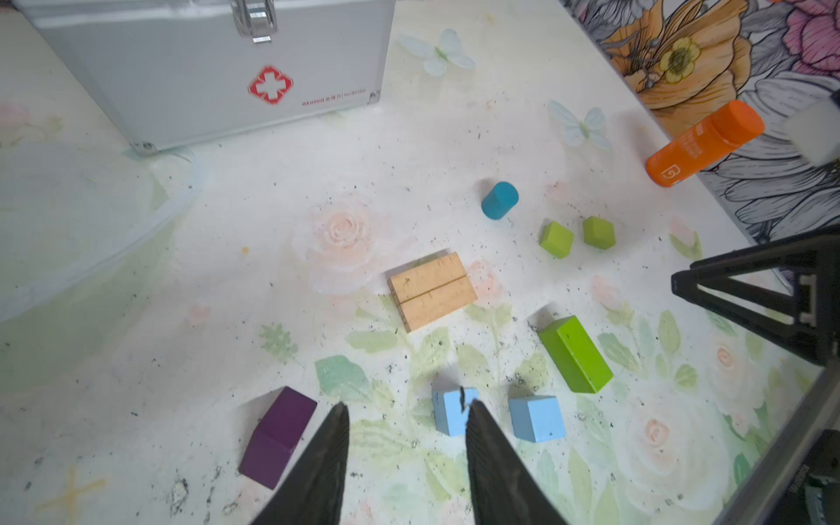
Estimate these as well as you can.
As seen in the photo, which lies farther from the camera: the purple block or the light-blue cube at (535, 412)?
The light-blue cube

Give your best guess for how wide the light-blue cube at (535, 412) is.
Roughly 1.6 inches

I'd like to know the distance between the light-blue cube at (535, 412) and the purple block at (278, 432).
Roughly 7.8 inches

